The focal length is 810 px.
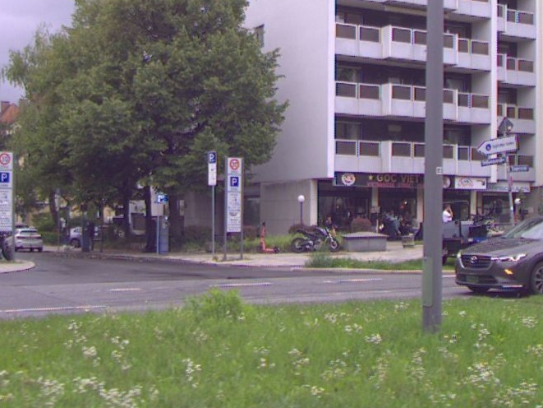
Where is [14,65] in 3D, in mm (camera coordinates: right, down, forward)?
(-20260, -10443, 62369)

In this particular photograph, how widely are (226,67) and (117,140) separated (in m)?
5.86

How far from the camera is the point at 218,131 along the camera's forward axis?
3736cm

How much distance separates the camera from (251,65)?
37.7 metres

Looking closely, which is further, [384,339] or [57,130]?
[57,130]

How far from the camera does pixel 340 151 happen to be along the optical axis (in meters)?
40.7

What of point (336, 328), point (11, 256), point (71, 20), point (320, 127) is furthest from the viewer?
point (71, 20)

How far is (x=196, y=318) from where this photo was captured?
8481 millimetres

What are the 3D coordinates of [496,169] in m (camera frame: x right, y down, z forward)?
(13.15, -1.93, 48.69)

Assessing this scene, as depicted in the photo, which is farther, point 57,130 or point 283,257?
point 57,130

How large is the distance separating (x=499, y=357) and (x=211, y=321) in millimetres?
3083

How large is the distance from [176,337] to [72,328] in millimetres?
1224

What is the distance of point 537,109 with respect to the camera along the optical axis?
50933mm

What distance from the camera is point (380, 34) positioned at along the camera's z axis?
137ft

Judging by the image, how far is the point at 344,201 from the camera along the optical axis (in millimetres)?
47309

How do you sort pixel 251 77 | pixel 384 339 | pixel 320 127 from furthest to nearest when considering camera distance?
pixel 320 127
pixel 251 77
pixel 384 339

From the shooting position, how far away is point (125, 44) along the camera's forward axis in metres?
38.3

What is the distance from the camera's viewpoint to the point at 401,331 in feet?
23.0

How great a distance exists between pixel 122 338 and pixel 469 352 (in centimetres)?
309

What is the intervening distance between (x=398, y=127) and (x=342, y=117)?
11.5 ft

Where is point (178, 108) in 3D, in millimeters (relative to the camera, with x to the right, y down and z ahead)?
(-4296, -4182, 36918)

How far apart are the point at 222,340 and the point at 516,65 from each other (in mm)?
46968

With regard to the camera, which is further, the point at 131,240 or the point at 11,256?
the point at 131,240
